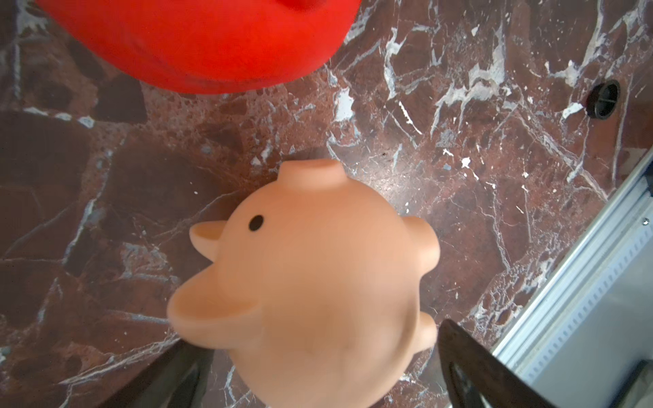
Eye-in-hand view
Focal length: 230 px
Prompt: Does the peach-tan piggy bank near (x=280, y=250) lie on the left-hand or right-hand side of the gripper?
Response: Left

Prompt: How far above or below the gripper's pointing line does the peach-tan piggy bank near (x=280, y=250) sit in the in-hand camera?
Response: 3.8 centimeters up

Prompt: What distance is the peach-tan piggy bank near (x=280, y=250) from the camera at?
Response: 8.1 centimeters

